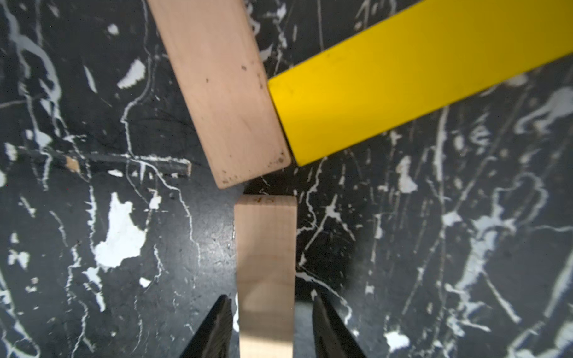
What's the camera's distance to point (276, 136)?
The camera is 7.5 centimetres from point (276, 136).
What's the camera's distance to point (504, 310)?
The camera is 10.0 centimetres from point (504, 310).
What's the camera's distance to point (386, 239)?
The camera is 9.6 centimetres from point (386, 239).
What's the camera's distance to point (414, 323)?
The camera is 10.3 centimetres from point (414, 323).
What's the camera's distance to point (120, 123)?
The camera is 9.2 centimetres from point (120, 123).
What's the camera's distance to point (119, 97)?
The camera is 9.0 centimetres from point (119, 97).
